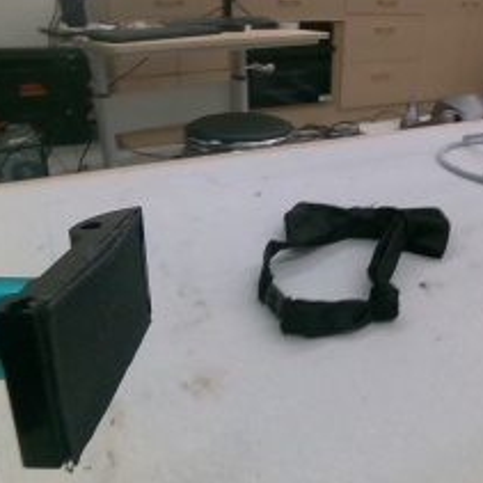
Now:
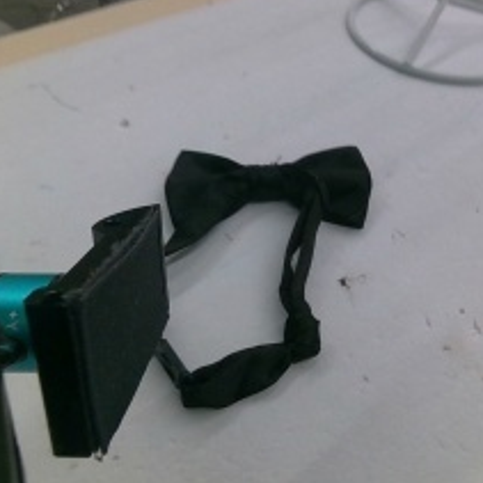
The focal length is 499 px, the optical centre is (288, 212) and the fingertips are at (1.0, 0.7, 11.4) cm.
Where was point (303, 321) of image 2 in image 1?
[385, 287]
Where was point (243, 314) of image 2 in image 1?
[336, 289]
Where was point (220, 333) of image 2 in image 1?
[316, 293]
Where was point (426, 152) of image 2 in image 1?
out of view
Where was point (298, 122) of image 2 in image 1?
[393, 202]
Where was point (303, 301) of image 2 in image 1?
[386, 279]
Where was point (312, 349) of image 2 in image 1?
[391, 309]
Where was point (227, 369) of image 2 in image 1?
[318, 306]
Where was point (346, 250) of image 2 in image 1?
[427, 269]
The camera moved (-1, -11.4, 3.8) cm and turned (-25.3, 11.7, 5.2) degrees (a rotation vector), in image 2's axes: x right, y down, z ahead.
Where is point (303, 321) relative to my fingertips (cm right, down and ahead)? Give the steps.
In image 1: (385, 287)
Lens distortion: small
Without the rotation = (385, 287) rotated by (25.3, -11.7, -5.2) degrees = (278, 57)
Parallax in y = 57 - 321 = -264 px
Pixels from centre = 57 - 212 = -155 px
Depth = (focal length · move down - pixels from centre · move ahead) / parallax = (499 · (-11.4) - (-155) · 3.8) / (-264) = (-5688.6 - (-589)) / (-264) = -5099.6 / (-264) = 19.3 cm
Right of the camera = (x - centre x) · depth / focal length = (303 - 288) · 19.3 / 499 = 0.6 cm
Down from the camera = (y - centre y) · depth / focal length = (321 - 212) · 19.3 / 499 = 4.2 cm
From the fingertips = (right, down, depth) - fingertips = (0.6, 4.2, 19.3) - (1.0, 0.7, 11.4) = (-0.4, 3.5, 7.9) cm
Between the fingers? no
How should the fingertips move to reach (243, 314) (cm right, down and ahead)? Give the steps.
In image 1: (336, 289)
Lens distortion: small
Without the rotation = (336, 289) rotated by (25.3, -11.7, -5.2) degrees = (229, 63)
Parallax in y = 63 - 314 = -251 px
Pixels from centre = 63 - 212 = -149 px
Depth = (focal length · move down - pixels from centre · move ahead) / parallax = (499 · (-11.4) - (-149) · 3.8) / (-251) = (-5688.6 - (-566.2)) / (-251) = -5122.4 / (-251) = 20.4 cm
Right of the camera = (x - centre x) · depth / focal length = (243 - 288) · 20.4 / 499 = -1.8 cm
Down from the camera = (y - centre y) · depth / focal length = (314 - 212) · 20.4 / 499 = 4.2 cm
From the fingertips = (right, down, depth) - fingertips = (-1.8, 4.2, 20.4) - (1.0, 0.7, 11.4) = (-2.8, 3.5, 9.0) cm
Between the fingers? no
